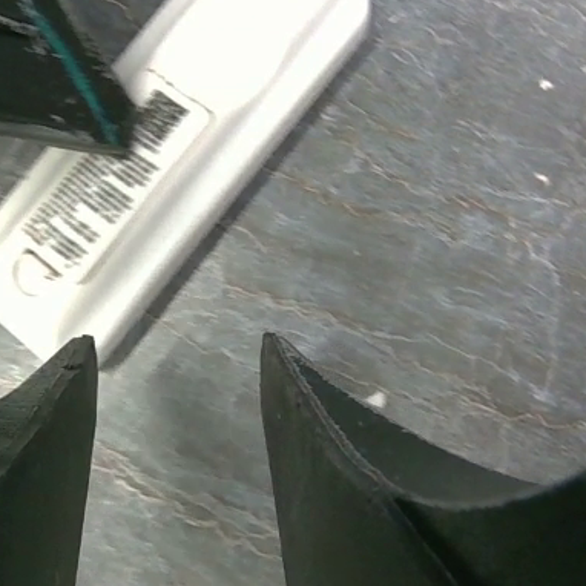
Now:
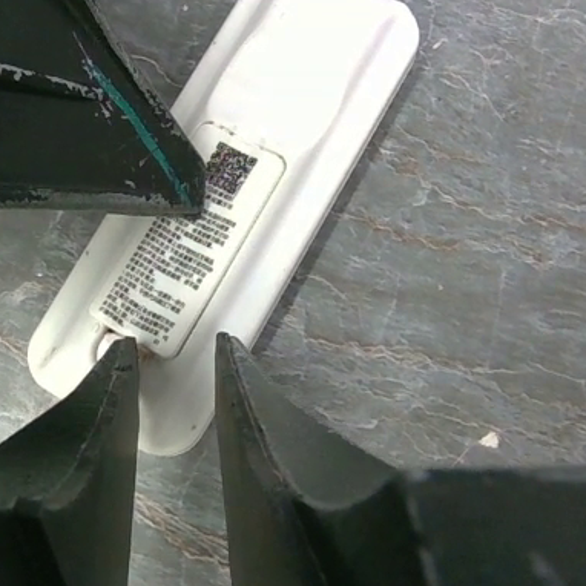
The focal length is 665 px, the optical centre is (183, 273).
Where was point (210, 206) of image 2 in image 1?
[138, 149]
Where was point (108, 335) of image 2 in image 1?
[28, 256]
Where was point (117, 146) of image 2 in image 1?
[47, 81]
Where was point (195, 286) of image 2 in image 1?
[112, 220]
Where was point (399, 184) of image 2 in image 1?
[334, 151]
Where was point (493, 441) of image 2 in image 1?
[379, 400]
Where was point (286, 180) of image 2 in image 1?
[212, 133]
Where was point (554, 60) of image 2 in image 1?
[505, 46]
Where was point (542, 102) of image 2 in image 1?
[485, 86]
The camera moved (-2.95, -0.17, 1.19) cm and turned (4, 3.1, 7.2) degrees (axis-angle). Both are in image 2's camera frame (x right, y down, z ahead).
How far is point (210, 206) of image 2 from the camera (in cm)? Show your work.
In image 1: (138, 149)
Lens distortion: small
Without the rotation = (138, 149) rotated by (-4, -3.1, -7.2) degrees = (90, 205)
Shift in x = 90 − 210 = -120 px
Pixels from centre = 90 − 183 = -93 px
Depth = (focal length × move right − pixels from centre × move ahead) ÷ shift = (665 × (-2.95) − (-93) × 1.19) ÷ (-120) = (-1961.75 − (-110.67)) ÷ (-120) = -1851.08 ÷ (-120) = 15.4 cm
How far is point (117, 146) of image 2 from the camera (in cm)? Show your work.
In image 1: (47, 81)
Lens distortion: small
Without the rotation = (47, 81) rotated by (-4, -3.1, -7.2) degrees = (-8, 149)
Shift in x = -8 − 117 = -125 px
Pixels from centre = -8 − 183 = -191 px
Depth = (focal length × move right − pixels from centre × move ahead) ÷ shift = (665 × (-2.95) − (-191) × 1.19) ÷ (-125) = (-1961.75 − (-227.29)) ÷ (-125) = -1734.46 ÷ (-125) = 13.9 cm
